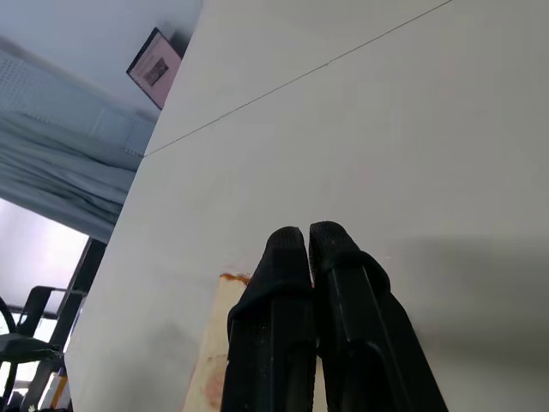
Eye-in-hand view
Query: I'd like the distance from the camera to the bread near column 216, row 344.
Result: Its depth is about 22.0 centimeters.
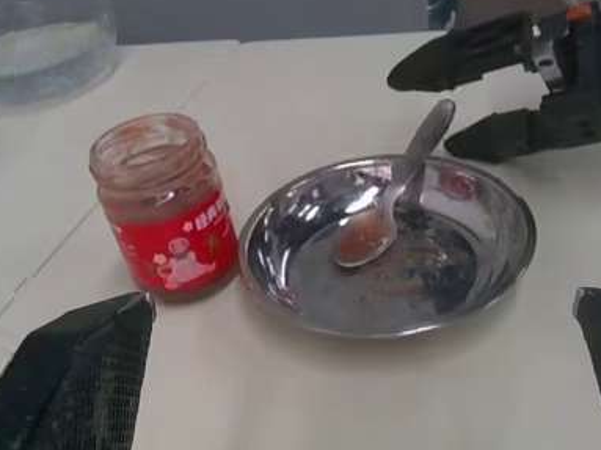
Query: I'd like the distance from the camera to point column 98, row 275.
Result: Its depth is about 34.9 centimeters.
